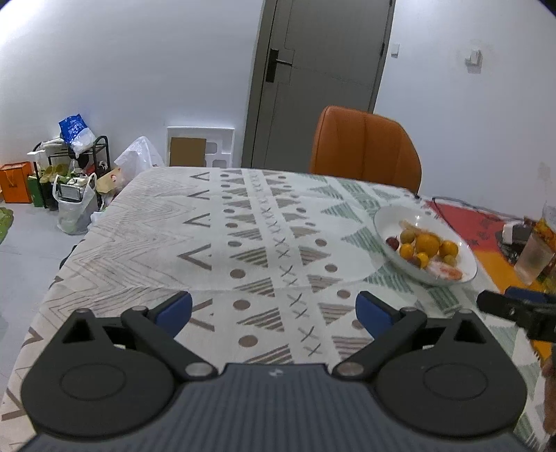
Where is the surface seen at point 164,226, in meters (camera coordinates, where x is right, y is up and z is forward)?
(-0.163, 0.009, 0.359)

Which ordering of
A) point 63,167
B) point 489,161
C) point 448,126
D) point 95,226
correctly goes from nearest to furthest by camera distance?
point 95,226
point 489,161
point 448,126
point 63,167

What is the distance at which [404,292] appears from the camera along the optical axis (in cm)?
31.9

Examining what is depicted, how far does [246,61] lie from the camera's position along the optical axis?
1.374 m

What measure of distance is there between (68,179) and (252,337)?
5.649 feet

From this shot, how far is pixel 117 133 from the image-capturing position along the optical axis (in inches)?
58.19

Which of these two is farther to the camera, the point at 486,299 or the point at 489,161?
the point at 489,161

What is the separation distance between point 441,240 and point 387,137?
2.012ft

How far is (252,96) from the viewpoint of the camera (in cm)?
152.2

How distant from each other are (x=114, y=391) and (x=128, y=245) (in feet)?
1.016

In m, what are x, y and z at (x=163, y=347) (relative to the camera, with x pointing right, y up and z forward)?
(-0.034, -0.035, 0.067)

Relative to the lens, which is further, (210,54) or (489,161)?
(210,54)

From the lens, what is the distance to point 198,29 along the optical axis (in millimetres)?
1195

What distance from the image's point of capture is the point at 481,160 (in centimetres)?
81.8

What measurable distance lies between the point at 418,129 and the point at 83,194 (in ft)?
6.647

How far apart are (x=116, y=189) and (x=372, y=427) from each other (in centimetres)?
185.2

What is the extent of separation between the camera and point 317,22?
1256 millimetres

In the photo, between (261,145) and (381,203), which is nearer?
(381,203)

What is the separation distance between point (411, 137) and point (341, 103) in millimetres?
580

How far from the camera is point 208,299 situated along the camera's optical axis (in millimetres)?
270

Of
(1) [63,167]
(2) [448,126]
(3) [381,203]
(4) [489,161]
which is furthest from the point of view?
(1) [63,167]

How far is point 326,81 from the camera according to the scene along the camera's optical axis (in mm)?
1512

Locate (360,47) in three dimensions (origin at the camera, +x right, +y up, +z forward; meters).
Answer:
(0.586, 1.279, 1.376)
